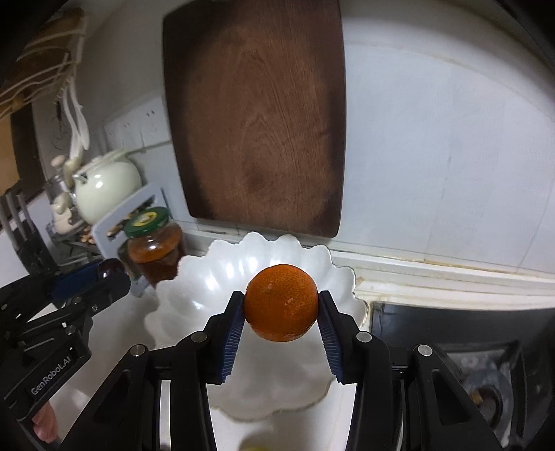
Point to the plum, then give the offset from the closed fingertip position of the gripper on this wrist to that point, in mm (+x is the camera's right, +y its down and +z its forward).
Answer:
(108, 269), offset (-122, -15, -15)

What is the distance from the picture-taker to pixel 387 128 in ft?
0.711

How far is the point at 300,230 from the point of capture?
0.310 meters

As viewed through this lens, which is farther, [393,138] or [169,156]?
[169,156]

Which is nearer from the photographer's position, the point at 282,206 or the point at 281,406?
the point at 281,406

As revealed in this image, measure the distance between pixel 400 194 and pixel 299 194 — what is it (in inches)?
5.65

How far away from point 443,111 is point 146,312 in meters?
0.551

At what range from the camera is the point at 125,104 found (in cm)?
30.0

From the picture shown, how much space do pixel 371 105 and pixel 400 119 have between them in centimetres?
4.1

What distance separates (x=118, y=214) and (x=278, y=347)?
33.1 cm

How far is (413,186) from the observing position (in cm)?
24.6

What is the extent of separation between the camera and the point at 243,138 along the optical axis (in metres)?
0.258

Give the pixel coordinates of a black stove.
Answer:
(461,350)

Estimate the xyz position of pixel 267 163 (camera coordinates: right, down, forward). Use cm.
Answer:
(-1.6, -9.8, 26.9)

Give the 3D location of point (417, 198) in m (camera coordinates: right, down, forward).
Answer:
(0.193, -0.056, 0.253)

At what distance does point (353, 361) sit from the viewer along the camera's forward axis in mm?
64

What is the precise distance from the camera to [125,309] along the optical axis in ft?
1.052

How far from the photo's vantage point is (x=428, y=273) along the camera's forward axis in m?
0.297
